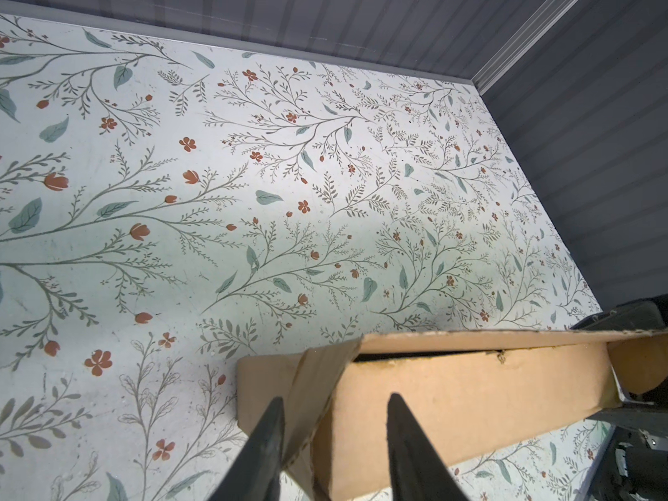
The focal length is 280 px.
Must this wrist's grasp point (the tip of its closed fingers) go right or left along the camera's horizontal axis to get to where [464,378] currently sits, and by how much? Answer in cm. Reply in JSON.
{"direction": "right", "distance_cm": 7.0}

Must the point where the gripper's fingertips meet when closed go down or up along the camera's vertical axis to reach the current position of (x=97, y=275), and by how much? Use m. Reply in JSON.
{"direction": "up", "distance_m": 0.032}

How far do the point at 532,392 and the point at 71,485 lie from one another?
1.005 ft

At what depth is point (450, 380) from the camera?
5.73 inches

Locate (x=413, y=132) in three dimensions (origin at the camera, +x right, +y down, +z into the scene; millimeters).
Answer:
(147, -203, 519)

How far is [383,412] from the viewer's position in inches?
4.89

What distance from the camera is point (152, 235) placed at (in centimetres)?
26.3

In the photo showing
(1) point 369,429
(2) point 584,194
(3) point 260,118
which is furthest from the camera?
(2) point 584,194

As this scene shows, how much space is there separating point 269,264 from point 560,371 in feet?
0.862

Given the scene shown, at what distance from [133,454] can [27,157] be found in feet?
0.802

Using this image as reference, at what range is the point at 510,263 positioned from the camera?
1.676 ft

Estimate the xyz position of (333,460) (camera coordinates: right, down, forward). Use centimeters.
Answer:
(0.0, 7.7, 11.0)

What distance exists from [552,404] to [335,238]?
0.249 metres

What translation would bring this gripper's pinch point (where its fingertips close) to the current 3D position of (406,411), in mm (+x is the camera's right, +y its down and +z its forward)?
(22, -6, -11)

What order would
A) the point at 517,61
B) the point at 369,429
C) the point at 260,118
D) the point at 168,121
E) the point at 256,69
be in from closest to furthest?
the point at 369,429 < the point at 168,121 < the point at 260,118 < the point at 256,69 < the point at 517,61

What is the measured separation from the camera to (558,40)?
0.634 m

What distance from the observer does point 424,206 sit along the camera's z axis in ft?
1.506

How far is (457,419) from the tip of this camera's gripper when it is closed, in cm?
8.3

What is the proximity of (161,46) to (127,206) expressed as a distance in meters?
0.206

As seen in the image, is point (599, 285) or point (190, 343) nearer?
point (190, 343)

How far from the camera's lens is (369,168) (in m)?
0.432

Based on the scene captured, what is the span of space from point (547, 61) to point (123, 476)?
0.978m

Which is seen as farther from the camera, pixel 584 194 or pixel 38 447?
pixel 584 194

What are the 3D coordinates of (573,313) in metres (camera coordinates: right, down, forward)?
(0.467, 0.115, 0.547)

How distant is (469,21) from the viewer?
1.918ft

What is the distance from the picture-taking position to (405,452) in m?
0.070

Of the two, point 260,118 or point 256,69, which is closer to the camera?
point 260,118
